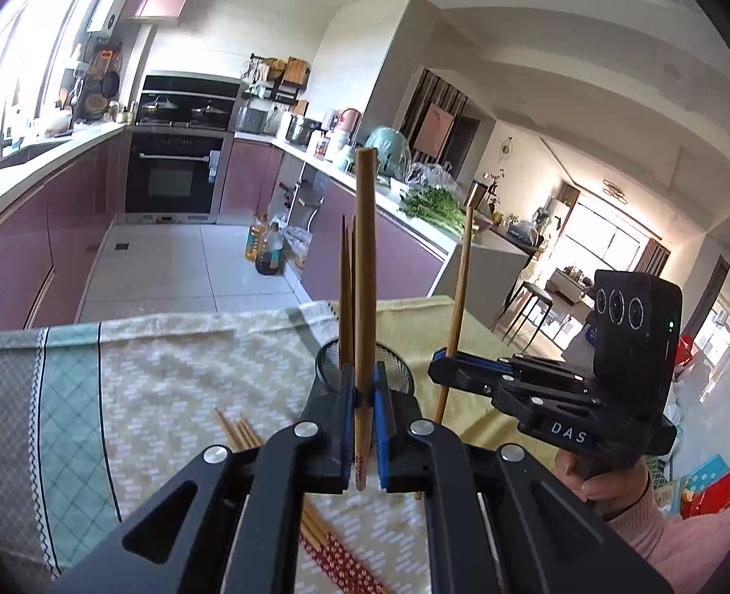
viewer distance to the spot at (276, 111): 2.32 metres
the spot at (293, 175) vs the spot at (223, 361) depth delta: 1.53 metres
distance camera to the spot at (293, 429): 0.08 metres
